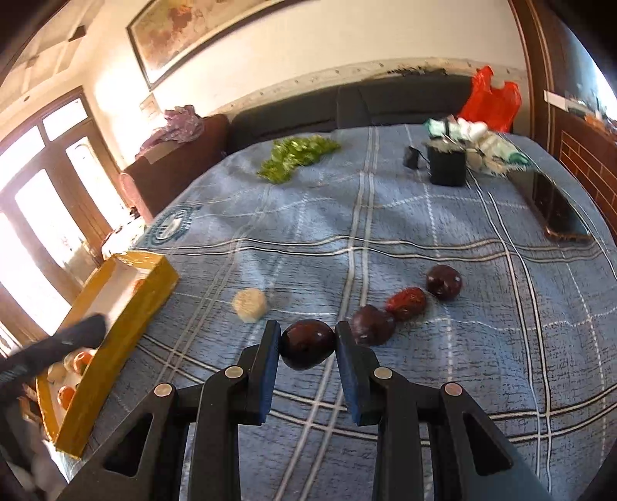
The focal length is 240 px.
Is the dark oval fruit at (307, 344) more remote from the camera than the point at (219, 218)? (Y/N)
N.

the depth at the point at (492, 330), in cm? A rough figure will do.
Roughly 12 centimeters.

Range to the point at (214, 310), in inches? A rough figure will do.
Roughly 9 inches.

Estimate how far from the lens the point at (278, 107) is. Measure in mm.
Roughly 1291 millimeters.

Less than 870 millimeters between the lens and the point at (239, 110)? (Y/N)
N.

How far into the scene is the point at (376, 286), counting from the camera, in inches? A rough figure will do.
Roughly 7 inches.

